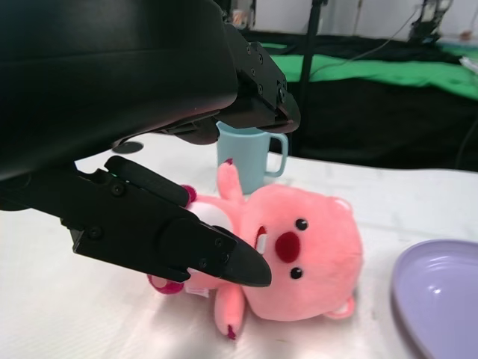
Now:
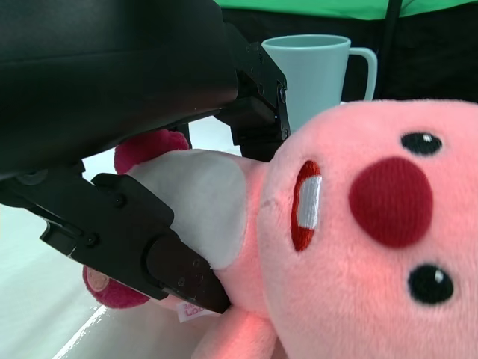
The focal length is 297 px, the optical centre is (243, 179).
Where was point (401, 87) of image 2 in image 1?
[314, 129]
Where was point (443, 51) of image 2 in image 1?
[340, 106]
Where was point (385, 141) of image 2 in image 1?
[278, 222]
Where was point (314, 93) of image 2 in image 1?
[251, 161]
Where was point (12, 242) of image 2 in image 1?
[65, 273]
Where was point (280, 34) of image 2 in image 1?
hidden
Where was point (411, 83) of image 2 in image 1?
[321, 127]
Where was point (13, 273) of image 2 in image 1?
[77, 292]
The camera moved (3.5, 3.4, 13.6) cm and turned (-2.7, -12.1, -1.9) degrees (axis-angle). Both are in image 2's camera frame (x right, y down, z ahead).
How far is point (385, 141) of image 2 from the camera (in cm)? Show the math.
Match in image 1: (278, 222)
Lens distortion: small
Without the rotation = (278, 222) rotated by (2.7, 12.1, 1.9) degrees = (342, 212)
Parallax in y = 212 - 141 = 71 px
Pixels from centre = 212 - 179 = 33 px
Depth = (focal length * move down - pixels from centre * move ahead) / parallax = (297 * 3.4 - 33 * 13.6) / 71 = (1009.8 - 448.8) / 71 = 561 / 71 = 7.9 cm
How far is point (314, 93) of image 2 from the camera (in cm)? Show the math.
Match in image 1: (251, 161)
Lens distortion: small
Without the rotation = (251, 161) rotated by (2.7, 12.1, 1.9) degrees = (316, 147)
Parallax in y = 147 - 93 = 54 px
Pixels from centre = 147 - 179 = -32 px
Depth = (focal length * move down - pixels from centre * move ahead) / parallax = (297 * 3.4 - (-32) * 13.6) / 54 = (1009.8 - (-435.2)) / 54 = 1445 / 54 = 26.8 cm
